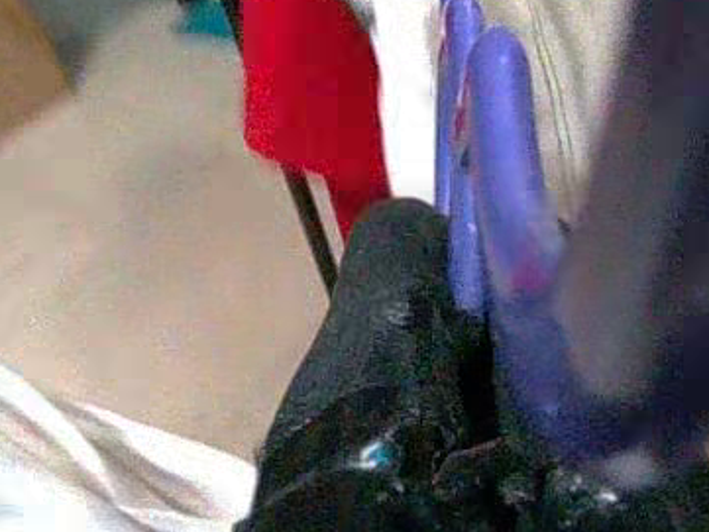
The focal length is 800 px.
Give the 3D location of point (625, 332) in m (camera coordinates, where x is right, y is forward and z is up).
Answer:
(0.021, 0.062, -0.005)

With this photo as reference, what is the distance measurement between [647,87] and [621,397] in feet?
0.081

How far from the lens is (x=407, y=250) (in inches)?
3.07

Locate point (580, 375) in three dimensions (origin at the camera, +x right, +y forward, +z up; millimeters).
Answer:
(18, 65, -9)

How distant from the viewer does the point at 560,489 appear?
6.5 centimetres

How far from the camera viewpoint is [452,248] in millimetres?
80

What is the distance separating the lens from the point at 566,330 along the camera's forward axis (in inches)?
2.60

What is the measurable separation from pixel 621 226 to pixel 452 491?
0.97 inches

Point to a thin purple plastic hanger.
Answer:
(460, 53)

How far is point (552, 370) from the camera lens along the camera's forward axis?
0.066 meters

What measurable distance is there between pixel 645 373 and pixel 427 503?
0.064 ft

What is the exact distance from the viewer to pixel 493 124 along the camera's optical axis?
71 millimetres

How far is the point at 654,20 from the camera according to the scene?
0.060 m

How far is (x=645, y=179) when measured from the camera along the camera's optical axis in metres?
0.060
